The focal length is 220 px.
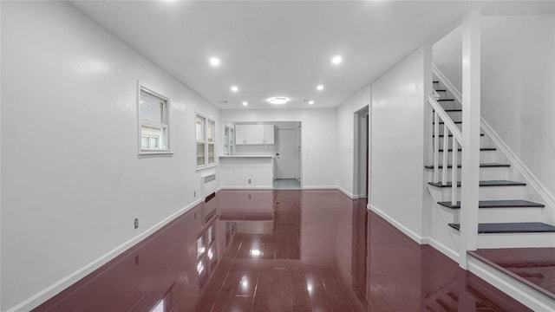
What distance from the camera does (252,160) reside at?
6801mm

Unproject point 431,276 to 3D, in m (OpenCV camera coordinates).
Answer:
(1.45, 1.13, 2.05)

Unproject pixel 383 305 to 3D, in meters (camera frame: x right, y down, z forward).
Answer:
(0.82, 1.15, 1.68)

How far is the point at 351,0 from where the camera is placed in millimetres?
1899

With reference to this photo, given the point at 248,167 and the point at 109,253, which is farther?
the point at 248,167

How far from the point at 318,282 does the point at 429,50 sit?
2967mm

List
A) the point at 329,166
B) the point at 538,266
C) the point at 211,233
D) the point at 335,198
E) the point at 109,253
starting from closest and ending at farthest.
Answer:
the point at 538,266 → the point at 109,253 → the point at 211,233 → the point at 335,198 → the point at 329,166

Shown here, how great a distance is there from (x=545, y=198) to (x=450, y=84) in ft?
6.87

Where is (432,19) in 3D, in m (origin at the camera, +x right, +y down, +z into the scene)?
(1.56, -1.38, 2.20)

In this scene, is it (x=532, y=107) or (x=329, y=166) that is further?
(x=329, y=166)

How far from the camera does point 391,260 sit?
2379 millimetres

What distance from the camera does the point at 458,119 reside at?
3.28 meters

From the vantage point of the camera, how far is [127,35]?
8.13 ft

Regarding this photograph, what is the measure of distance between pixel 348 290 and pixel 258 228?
5.83 ft

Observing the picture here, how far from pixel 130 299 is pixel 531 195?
4118 millimetres

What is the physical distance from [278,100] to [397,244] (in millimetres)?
4014

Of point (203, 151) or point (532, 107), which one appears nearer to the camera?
point (532, 107)

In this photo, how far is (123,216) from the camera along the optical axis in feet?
8.36

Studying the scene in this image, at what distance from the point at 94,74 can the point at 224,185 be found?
496cm

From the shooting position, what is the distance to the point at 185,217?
3881 mm

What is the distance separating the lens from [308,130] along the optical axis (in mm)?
6719

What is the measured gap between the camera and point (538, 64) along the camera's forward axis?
7.71ft

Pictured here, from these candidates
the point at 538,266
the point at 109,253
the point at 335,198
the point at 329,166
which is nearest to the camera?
the point at 538,266
